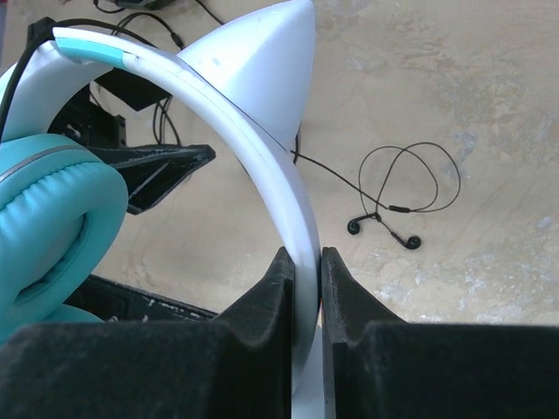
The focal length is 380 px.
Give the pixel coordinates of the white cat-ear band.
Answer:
[279, 188]

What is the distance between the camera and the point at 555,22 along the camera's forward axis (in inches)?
15.07

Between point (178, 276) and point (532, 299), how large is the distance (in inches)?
18.01

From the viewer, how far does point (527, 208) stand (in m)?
0.394

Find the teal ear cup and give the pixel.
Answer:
(31, 236)

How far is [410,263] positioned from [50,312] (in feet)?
1.228

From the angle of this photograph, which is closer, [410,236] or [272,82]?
[272,82]

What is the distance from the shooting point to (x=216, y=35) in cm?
13.0

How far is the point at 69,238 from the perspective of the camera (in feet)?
0.514

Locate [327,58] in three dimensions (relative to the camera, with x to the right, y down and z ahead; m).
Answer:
(0.062, -0.191, 0.477)

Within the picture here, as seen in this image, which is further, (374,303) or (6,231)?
(6,231)

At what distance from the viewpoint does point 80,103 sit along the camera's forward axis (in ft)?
1.043

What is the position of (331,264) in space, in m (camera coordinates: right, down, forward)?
(0.016, 0.017, 0.116)

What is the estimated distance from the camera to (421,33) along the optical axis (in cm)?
43.5

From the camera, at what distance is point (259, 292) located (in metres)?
0.096

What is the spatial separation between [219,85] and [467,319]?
1.353 feet

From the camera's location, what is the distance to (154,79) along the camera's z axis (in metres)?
0.125

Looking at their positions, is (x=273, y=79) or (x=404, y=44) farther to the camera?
(x=404, y=44)

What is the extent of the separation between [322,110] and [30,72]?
1.256ft
